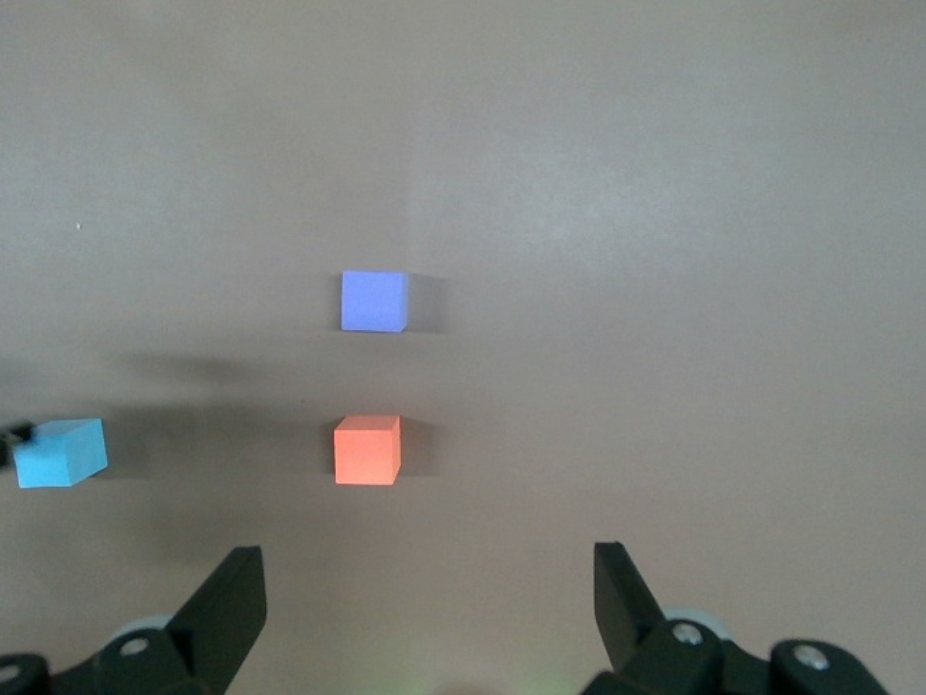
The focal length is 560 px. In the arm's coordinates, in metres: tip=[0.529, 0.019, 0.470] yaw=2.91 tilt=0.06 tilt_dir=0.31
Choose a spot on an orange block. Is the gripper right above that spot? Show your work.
Orange block: pixel (365, 451)
Where the gripper would land: (473, 342)
Gap right in the image ≈ -0.113 m
Gap up in the image ≈ -0.108 m
Image right, in the arm's axes = (cos(yaw), sin(yaw)) = (cos(2.91), sin(2.91)) = (-0.973, 0.230)
Image up, in the arm's axes = (-sin(yaw), cos(yaw)) = (-0.230, -0.973)
Move = gap right × image right + gap up × image up = -0.113 × (-0.973, 0.230) + (-0.108) × (-0.230, -0.973) = (0.135, 0.079) m
New position = tip + move = (0.529, 0.019) + (0.135, 0.079) = (0.664, 0.098) m
Length of the move = √(0.135² + 0.079²) = 0.156 m
Lined up (within 0.02 m)? 0.156 ≥ 0.02, so no
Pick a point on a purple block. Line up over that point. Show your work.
Purple block: pixel (374, 303)
Where the gripper would land: (473, 342)
Gap right in the image ≈ -0.098 m
Gap up in the image ≈ 0.048 m
Image right, in the arm's axes = (cos(yaw), sin(yaw)) = (cos(2.91), sin(2.91)) = (-0.973, 0.230)
Image up, in the arm's axes = (-sin(yaw), cos(yaw)) = (-0.230, -0.973)
Move = gap right × image right + gap up × image up = -0.098 × (-0.973, 0.230) + 0.048 × (-0.230, -0.973) = (0.084, -0.069) m
New position = tip + move = (0.529, 0.019) + (0.084, -0.069) = (0.613, -0.050) m
Length of the move = √(0.084² + (-0.069)²) = 0.109 m
Lined up before moving (within 0.02 m)? 0.109 ≥ 0.02, so no
